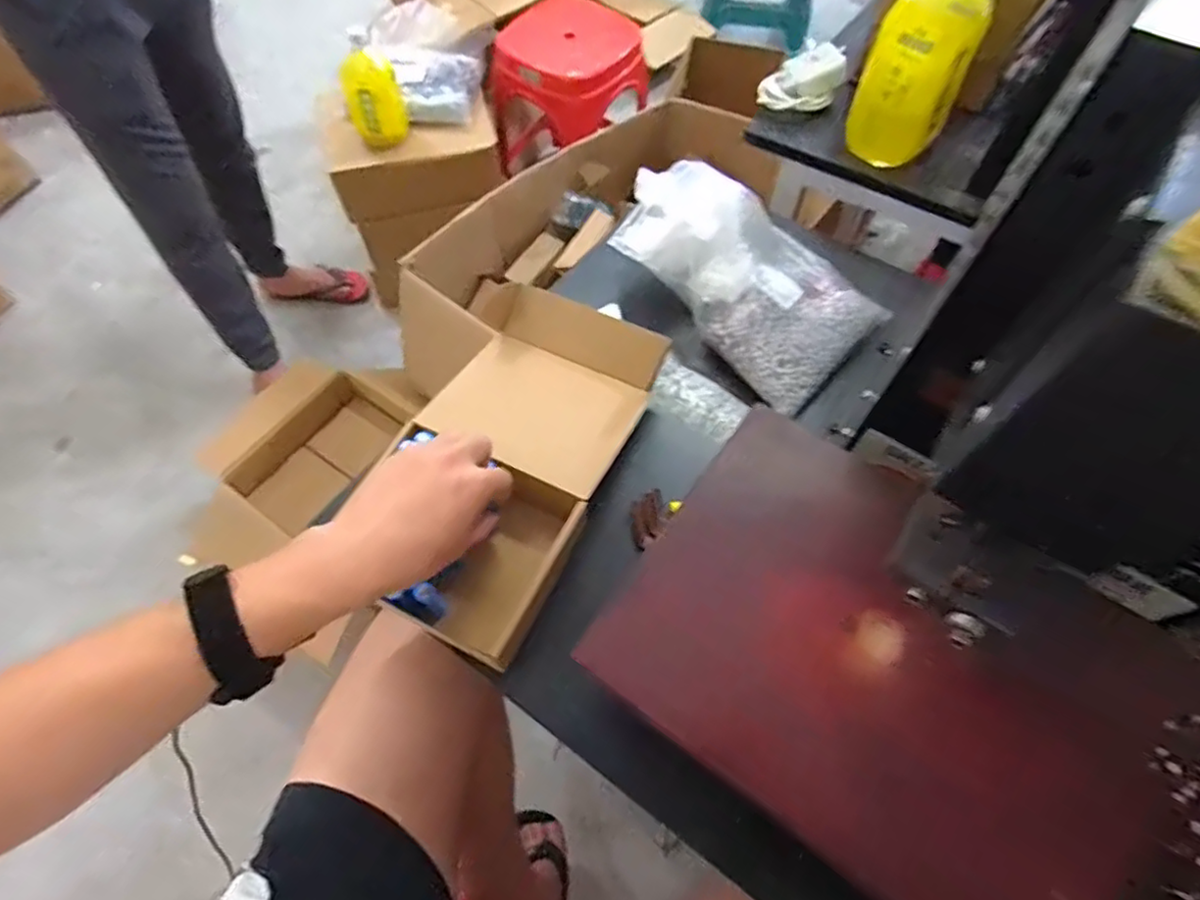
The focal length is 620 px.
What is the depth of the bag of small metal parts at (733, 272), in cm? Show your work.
Edge pixels: (639, 169), (840, 365)
Physical size ≈ 27.1 cm
Apparent size = √((840 - 639)² + (365 - 169)²) = 281 px
Depth = focal length · physical size / apparent size = 620 · 27.1 / 281 = 59.8 cm
